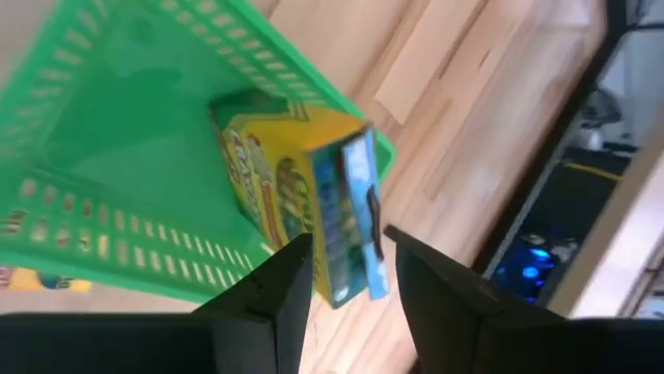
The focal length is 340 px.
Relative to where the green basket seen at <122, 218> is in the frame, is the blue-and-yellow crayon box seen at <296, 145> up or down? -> Up.
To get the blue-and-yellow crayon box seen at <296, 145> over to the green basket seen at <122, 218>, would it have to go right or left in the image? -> Left.
